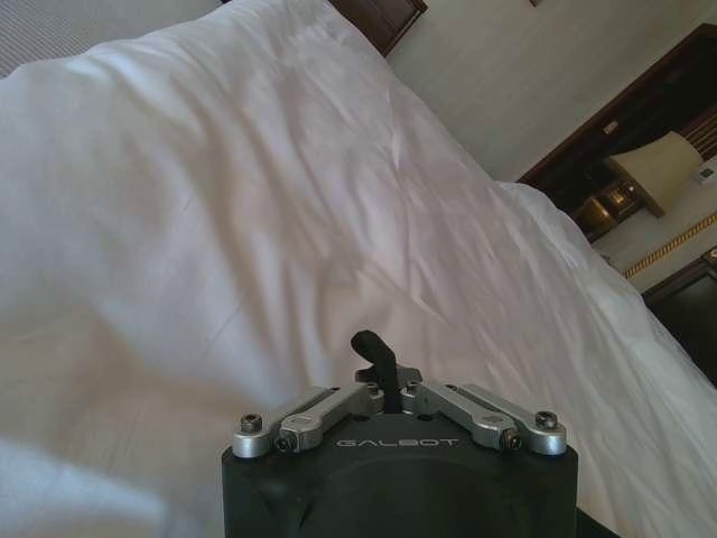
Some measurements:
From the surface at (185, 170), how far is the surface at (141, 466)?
Around 0.162 metres, point to point.

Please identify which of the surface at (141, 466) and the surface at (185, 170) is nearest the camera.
The nearer one is the surface at (141, 466).

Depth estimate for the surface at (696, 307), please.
Estimated at 1.994 metres.

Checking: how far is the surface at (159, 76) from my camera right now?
Its depth is about 0.313 metres.

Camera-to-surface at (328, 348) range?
I'd say 0.254 metres.

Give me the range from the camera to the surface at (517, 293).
It's roughly 0.655 metres from the lens.

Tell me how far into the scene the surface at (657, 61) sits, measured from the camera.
The surface at (657, 61) sits about 3.190 metres away.

